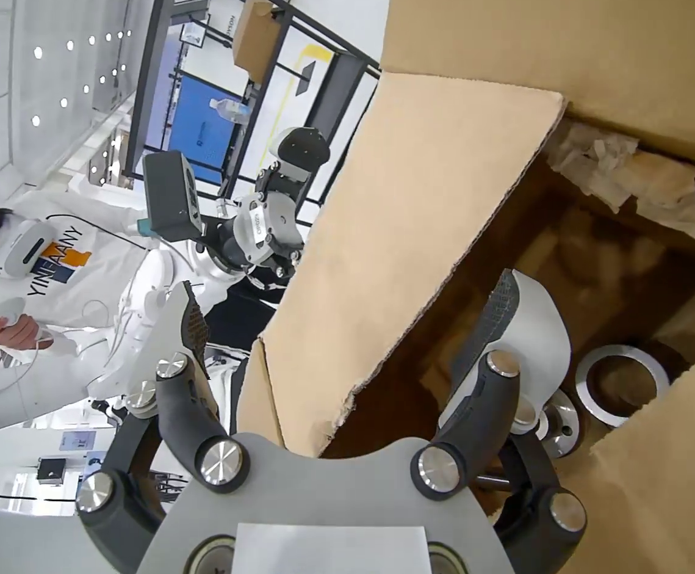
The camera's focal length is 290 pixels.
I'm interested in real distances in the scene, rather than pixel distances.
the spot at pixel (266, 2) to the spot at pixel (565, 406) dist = 127 cm.
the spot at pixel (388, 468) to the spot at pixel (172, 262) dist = 35 cm.
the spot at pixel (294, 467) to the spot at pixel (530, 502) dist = 6 cm.
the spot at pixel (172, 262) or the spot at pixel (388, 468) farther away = The spot at pixel (172, 262).
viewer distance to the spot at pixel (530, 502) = 7 cm.
